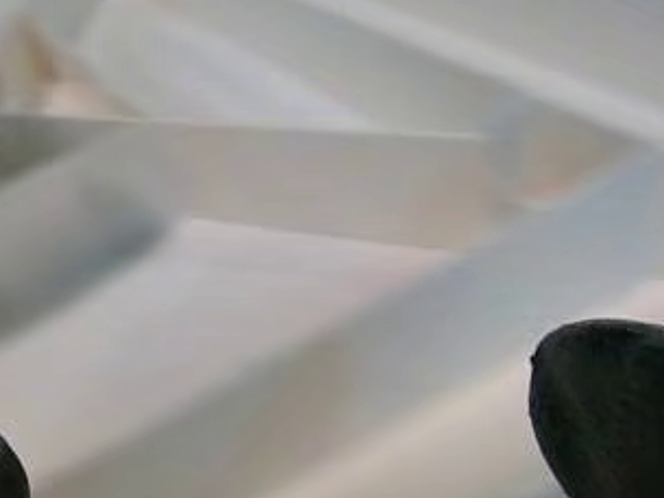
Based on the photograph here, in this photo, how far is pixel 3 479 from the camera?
0.093 m

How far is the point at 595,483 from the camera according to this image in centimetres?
9.4

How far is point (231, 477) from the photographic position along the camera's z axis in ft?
0.504

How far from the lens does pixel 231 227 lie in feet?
0.762

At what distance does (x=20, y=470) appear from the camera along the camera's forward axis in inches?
3.96

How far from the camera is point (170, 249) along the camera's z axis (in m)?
0.229

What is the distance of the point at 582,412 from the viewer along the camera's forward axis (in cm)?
9.6
